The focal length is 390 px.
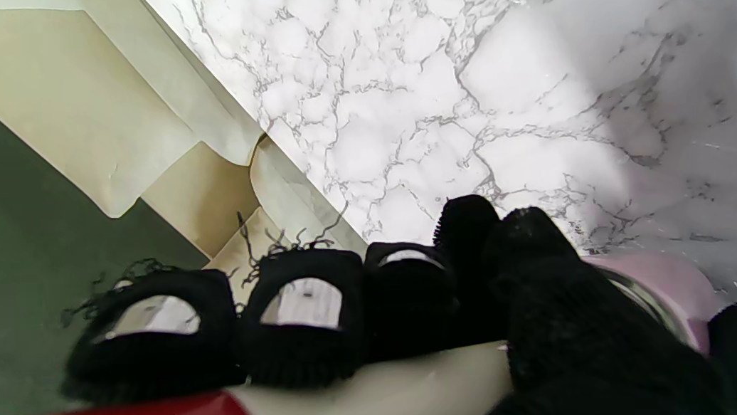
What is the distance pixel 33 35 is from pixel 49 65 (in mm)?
31

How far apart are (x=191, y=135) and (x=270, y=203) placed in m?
0.142

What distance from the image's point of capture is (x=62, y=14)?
0.432 metres

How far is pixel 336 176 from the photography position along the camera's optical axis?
43.5cm

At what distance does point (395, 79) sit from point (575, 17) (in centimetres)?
12.6

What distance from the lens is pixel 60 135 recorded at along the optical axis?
0.429 meters

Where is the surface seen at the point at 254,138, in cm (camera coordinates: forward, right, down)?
(57.4, -16.6, -9.9)

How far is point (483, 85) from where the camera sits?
0.832ft

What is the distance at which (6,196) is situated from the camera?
0.396 meters

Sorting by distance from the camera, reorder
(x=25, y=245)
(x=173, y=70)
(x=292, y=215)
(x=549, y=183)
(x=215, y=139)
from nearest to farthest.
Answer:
1. (x=549, y=183)
2. (x=25, y=245)
3. (x=173, y=70)
4. (x=215, y=139)
5. (x=292, y=215)

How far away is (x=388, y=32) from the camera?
0.867 ft

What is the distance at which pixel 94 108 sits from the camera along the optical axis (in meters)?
0.451

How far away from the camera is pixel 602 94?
0.708ft

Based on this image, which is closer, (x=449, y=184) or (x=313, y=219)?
(x=449, y=184)

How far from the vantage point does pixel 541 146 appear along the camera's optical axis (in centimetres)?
26.3

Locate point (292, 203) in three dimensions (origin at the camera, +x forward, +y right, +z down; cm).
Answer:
(61.2, -11.8, -0.5)

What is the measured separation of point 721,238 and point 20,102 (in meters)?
0.616

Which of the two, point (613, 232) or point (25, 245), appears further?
point (25, 245)

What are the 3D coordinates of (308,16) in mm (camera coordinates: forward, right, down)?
(292, -44, -140)

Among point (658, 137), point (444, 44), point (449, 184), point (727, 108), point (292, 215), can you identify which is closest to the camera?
point (727, 108)

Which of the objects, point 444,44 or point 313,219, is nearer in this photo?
point 444,44

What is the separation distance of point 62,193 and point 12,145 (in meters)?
0.062

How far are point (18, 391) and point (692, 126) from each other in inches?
24.41
